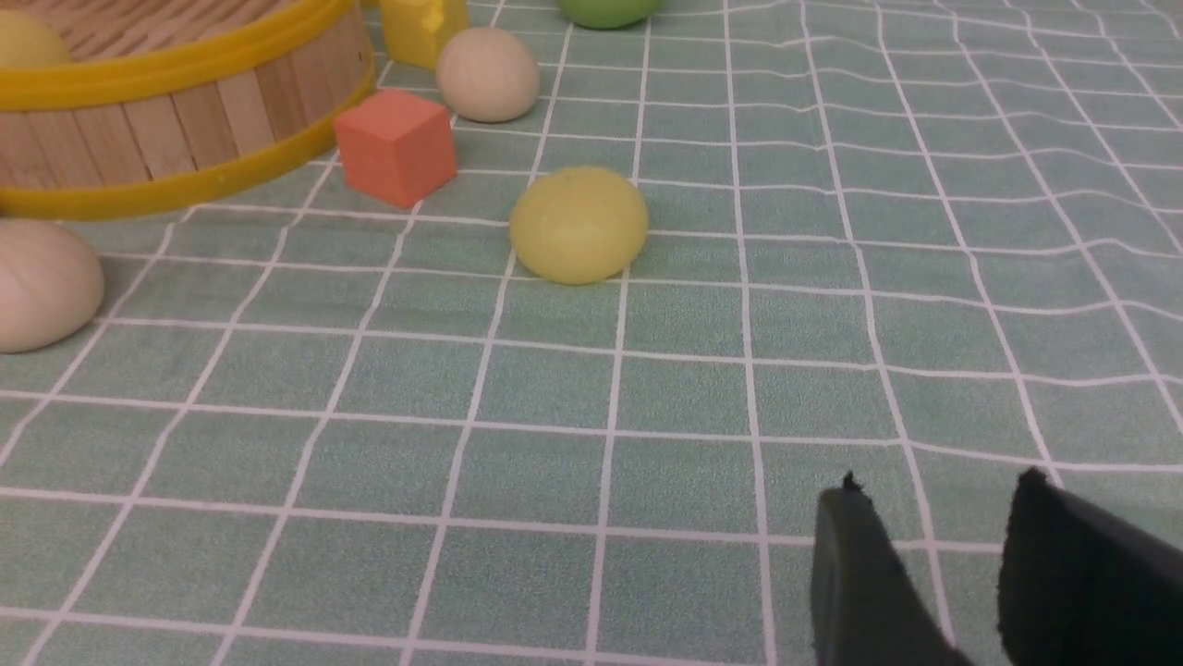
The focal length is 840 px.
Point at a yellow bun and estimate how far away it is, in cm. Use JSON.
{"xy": [580, 211], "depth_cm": 29.8}
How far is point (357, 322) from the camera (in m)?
0.298
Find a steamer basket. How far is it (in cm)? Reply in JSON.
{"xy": [203, 89], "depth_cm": 33.7}
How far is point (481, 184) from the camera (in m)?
0.370
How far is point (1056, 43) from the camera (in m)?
0.441
